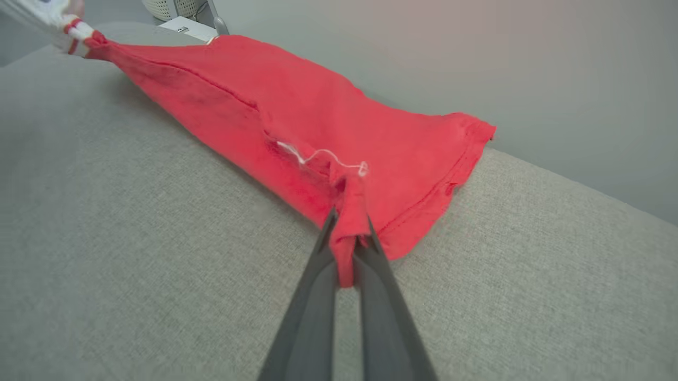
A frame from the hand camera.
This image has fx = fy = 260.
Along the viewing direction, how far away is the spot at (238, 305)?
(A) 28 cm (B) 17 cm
B
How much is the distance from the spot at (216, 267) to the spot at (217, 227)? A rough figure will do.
3 cm
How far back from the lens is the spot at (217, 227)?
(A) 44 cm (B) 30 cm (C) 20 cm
C
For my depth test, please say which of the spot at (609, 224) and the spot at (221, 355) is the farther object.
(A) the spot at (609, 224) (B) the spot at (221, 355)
A
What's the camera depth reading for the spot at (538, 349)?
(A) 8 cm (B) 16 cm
B
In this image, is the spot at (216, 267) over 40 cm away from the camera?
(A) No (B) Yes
A
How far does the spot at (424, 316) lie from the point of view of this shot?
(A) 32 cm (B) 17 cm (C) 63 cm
B
